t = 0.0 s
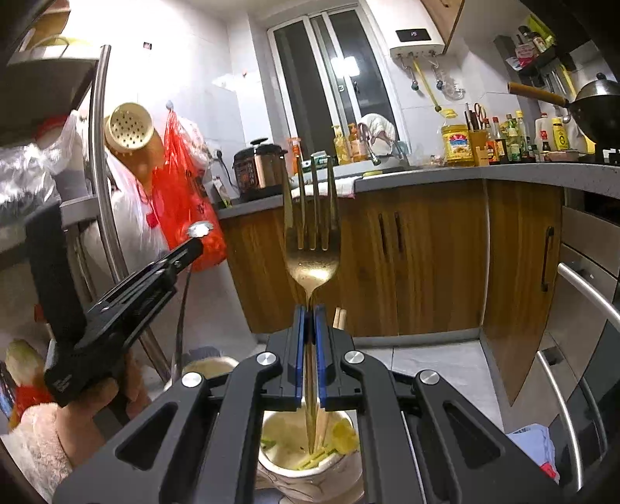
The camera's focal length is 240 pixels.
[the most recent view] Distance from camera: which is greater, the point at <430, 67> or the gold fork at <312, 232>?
point at <430, 67>
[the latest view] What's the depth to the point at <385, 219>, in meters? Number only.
0.858
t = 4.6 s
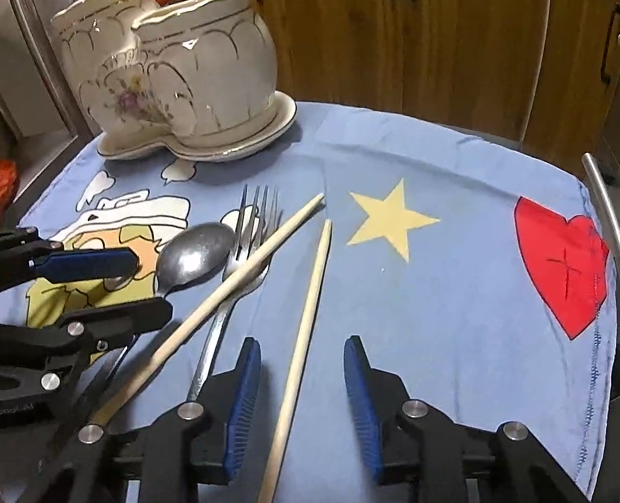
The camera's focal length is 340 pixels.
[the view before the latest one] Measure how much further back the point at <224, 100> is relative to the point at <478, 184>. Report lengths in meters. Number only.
0.506
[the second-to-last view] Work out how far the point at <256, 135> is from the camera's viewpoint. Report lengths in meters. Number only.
1.345
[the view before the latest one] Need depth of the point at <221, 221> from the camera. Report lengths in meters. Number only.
1.106
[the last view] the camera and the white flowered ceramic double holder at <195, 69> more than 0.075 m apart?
Yes
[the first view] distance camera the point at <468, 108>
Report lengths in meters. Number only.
0.864
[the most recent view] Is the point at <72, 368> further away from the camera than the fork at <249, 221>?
No
